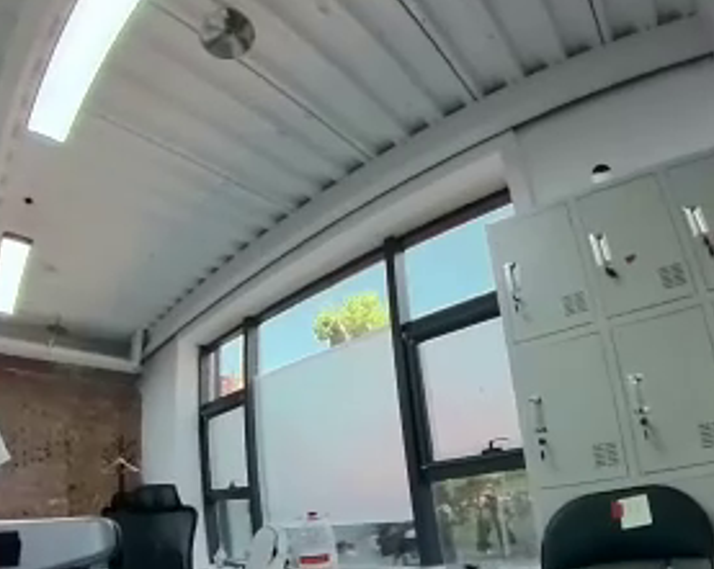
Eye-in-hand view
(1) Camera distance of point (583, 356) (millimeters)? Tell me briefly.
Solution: The depth of point (583, 356) is 927 mm.
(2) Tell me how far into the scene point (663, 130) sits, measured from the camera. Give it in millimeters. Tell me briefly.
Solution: Along the camera's viewing axis, point (663, 130) is 1382 mm out.
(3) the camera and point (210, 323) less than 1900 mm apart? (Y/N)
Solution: N.
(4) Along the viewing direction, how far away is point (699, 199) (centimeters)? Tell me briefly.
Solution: Point (699, 199) appears at a camera distance of 83.6 cm.
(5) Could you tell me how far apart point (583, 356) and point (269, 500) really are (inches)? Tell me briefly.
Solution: Point (269, 500) lies at a distance from point (583, 356) of about 109.0 in.
